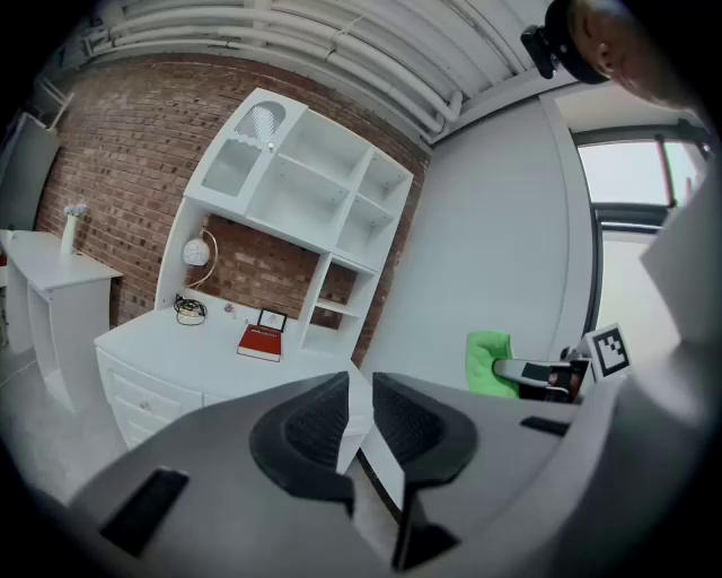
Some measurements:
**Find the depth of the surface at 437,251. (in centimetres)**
105 centimetres

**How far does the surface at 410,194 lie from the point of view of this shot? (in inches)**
51 inches

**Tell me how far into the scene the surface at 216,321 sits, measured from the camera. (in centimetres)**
70 centimetres

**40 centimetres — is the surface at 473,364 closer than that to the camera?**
yes

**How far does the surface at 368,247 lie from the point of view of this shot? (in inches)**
43 inches

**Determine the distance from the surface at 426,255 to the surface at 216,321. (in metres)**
1.31 metres

